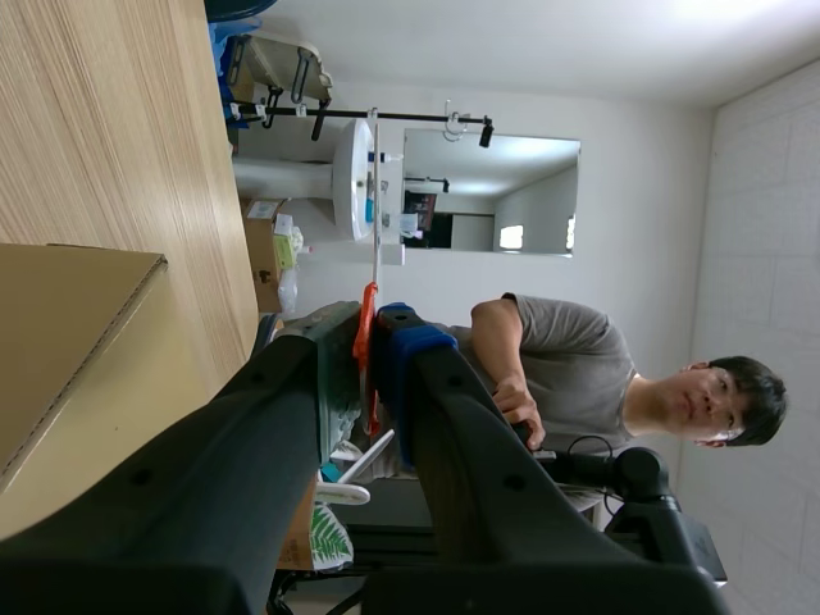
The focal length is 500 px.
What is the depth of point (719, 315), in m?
2.387
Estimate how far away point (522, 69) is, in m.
2.186
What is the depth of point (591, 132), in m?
2.490
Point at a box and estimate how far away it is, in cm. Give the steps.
Location: (258, 212)
Endpoints: (260, 200), (260, 313)
Span in the image = 313 - 200 = 113 px
Physical span ≈ 49.3 cm
Distance = focal length × physical span / span in the image = 500 × 49.3 / 113 = 218.1 cm
